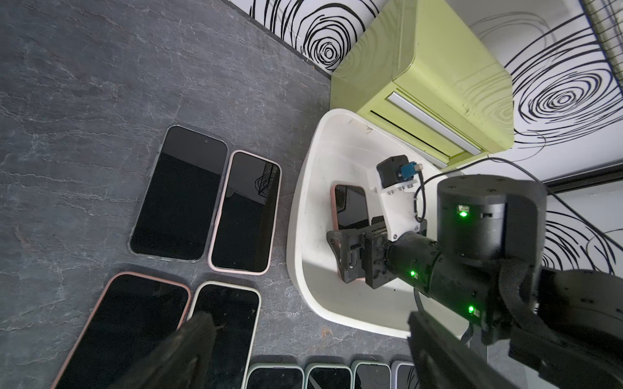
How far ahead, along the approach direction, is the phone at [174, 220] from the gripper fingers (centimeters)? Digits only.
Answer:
14.5
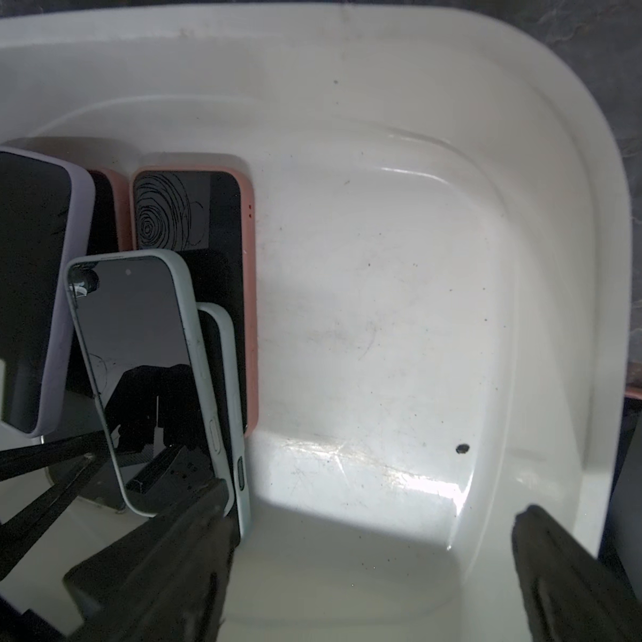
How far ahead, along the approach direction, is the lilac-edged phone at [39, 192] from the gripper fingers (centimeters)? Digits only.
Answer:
14.7
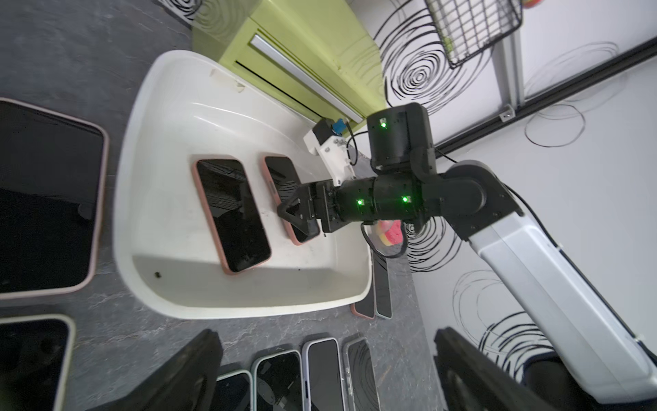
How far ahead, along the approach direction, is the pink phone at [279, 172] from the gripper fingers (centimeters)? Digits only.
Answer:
32.0
